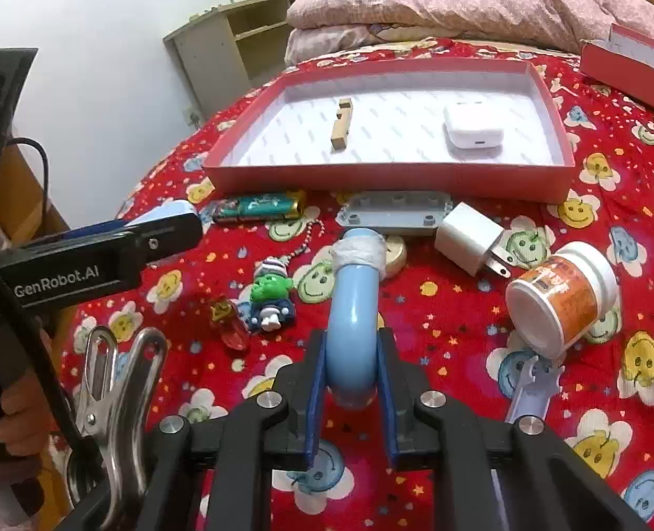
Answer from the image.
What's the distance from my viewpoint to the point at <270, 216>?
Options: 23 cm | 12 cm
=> 23 cm
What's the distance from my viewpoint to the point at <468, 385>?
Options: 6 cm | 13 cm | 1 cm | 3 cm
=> 13 cm
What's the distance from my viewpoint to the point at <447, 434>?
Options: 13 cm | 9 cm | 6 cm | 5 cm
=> 6 cm
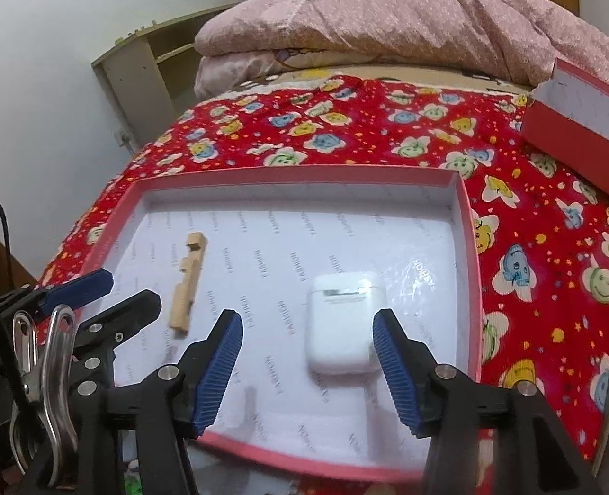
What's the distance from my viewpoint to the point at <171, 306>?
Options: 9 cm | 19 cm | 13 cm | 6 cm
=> 19 cm
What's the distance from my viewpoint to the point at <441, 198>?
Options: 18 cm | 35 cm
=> 18 cm
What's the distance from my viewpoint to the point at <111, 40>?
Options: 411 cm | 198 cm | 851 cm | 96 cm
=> 96 cm
